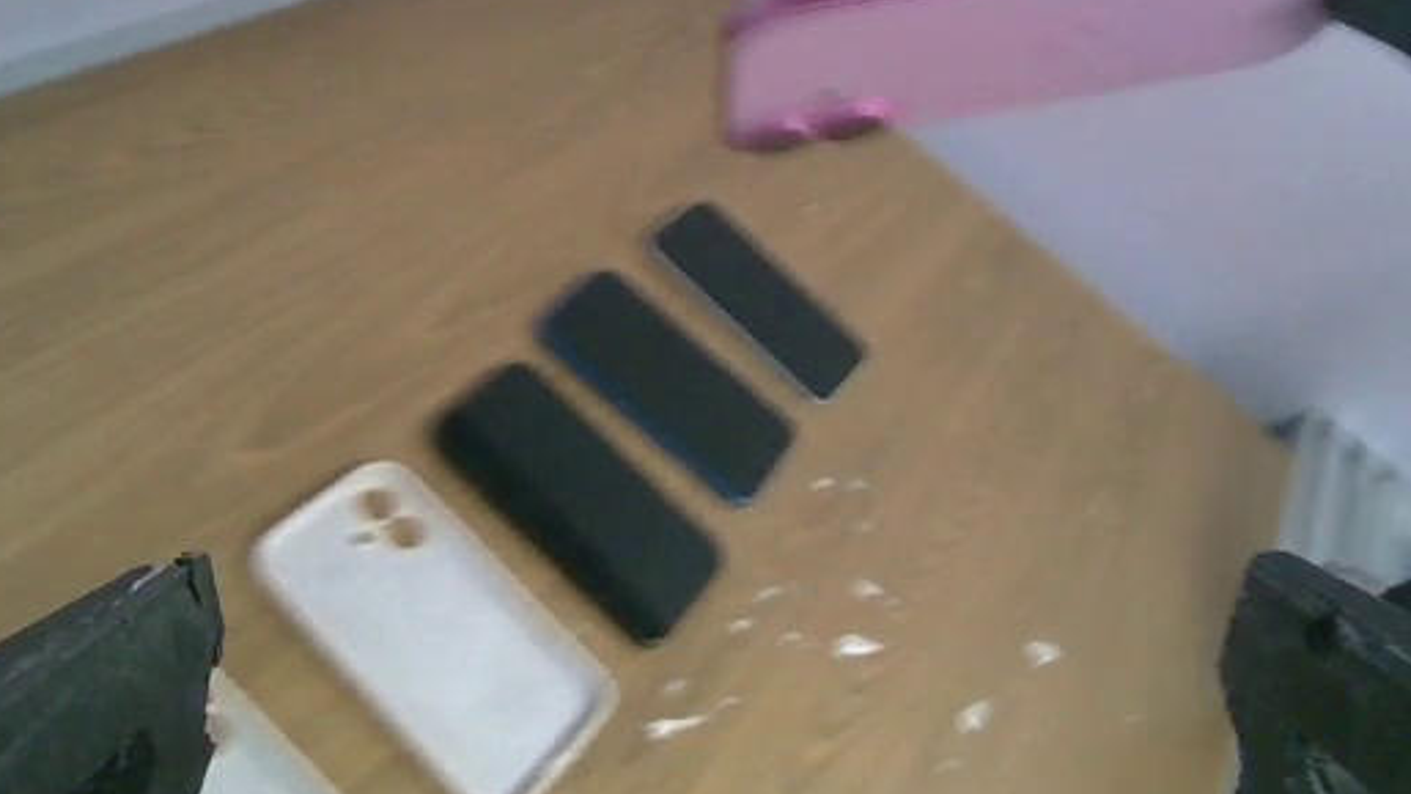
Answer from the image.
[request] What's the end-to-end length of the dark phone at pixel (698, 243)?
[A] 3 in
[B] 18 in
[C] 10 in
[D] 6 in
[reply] D
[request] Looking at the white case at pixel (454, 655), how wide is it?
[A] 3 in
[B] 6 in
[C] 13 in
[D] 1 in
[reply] A
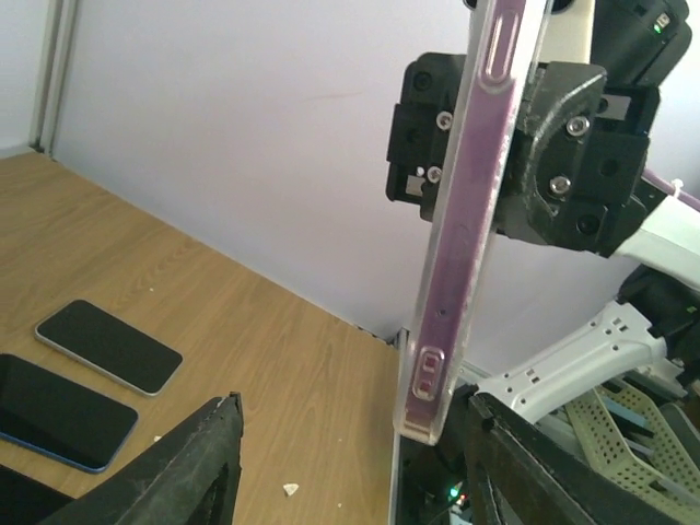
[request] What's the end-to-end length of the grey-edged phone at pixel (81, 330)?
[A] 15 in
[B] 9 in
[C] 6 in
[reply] C
